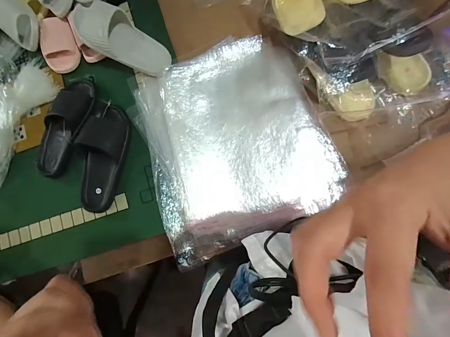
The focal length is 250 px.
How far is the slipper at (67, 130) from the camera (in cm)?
63.7
